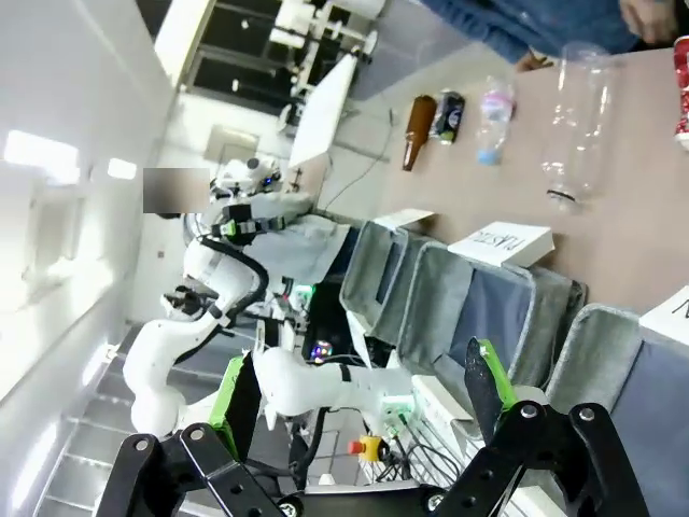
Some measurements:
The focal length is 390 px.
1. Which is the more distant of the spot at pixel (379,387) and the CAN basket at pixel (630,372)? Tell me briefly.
the spot at pixel (379,387)
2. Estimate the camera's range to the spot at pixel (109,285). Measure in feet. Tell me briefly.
Maybe 13.5 ft.
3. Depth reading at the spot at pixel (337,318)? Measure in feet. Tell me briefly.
It's about 7.3 ft away.
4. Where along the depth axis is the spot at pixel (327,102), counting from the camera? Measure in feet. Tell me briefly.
Maybe 6.9 ft.
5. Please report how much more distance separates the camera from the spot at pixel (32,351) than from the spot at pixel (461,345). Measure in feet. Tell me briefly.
The spot at pixel (32,351) is 5.3 ft farther back.
